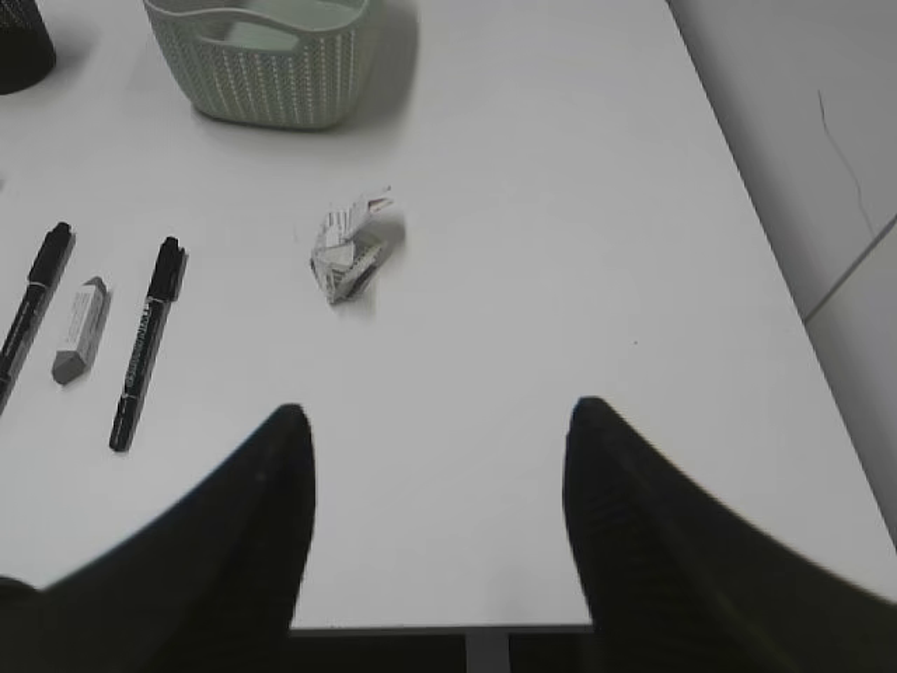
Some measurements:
Along the gripper's forward direction, how far do the fingertips have left to the basket at [285, 63]?
A: 61.5 centimetres
B: 37.4 centimetres
Answer: B
How far to the side of the end effector does the eraser at [76, 351] lie?
A: right by 18.8 centimetres
B: left by 18.8 centimetres
Answer: B
Which way should I jog the tool to line it up with the basket at [285, 63], left or right?
A: right
B: left
Answer: B
Is the gripper going to be short of the eraser at [76, 351] even after moving 9.1 centimetres in the direction it points?
A: Yes
B: No
Answer: A
